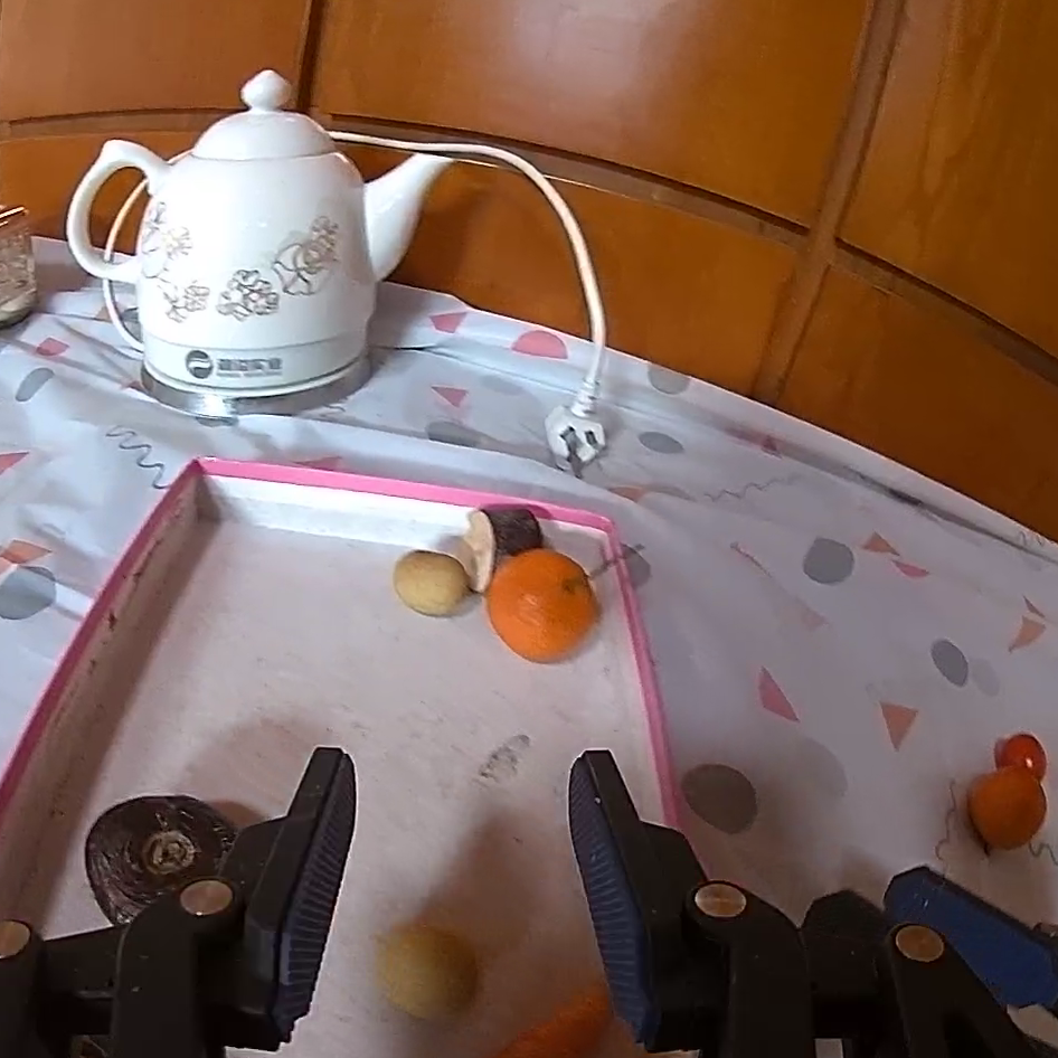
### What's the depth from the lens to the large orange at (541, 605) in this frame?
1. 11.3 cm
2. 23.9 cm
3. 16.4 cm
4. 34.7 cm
2

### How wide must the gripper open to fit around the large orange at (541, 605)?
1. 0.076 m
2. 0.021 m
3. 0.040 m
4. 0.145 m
3

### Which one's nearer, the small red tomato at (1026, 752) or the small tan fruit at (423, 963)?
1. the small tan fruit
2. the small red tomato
1

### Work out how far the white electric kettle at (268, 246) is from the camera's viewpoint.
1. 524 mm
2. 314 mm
2

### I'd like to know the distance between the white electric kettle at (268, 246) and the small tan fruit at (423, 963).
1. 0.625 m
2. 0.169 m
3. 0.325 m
3

